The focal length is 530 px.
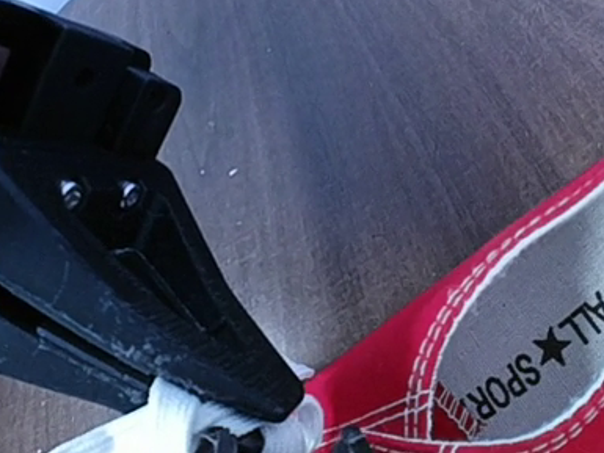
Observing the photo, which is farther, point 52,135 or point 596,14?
point 596,14

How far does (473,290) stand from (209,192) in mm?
173

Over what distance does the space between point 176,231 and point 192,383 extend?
1.74 inches

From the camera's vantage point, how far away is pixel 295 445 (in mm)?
102

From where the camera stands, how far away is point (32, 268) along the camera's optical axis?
9.1cm

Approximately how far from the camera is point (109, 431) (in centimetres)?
9.8

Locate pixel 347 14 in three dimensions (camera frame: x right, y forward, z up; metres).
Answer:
(0.023, 0.248, 0.104)

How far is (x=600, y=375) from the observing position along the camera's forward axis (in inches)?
3.39

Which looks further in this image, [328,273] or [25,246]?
[328,273]

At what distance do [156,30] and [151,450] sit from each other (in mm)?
330

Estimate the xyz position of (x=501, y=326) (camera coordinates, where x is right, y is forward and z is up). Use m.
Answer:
(0.056, 0.142, -0.029)

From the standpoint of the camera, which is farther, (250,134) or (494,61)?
(250,134)

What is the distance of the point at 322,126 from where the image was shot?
231 millimetres

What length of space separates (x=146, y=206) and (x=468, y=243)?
10.6 cm

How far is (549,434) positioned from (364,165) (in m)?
0.141

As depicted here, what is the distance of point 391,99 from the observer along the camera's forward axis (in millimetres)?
215

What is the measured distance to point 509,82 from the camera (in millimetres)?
186

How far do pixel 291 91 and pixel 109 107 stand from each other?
13.4 centimetres

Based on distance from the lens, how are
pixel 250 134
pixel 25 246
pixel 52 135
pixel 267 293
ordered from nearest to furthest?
pixel 25 246
pixel 52 135
pixel 267 293
pixel 250 134

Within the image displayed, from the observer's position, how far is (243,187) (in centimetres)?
24.5

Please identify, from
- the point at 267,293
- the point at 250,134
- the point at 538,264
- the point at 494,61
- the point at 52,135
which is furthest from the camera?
the point at 250,134

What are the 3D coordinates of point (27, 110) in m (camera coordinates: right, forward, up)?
(-0.063, 0.109, 0.026)

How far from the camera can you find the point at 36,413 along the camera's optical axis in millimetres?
276
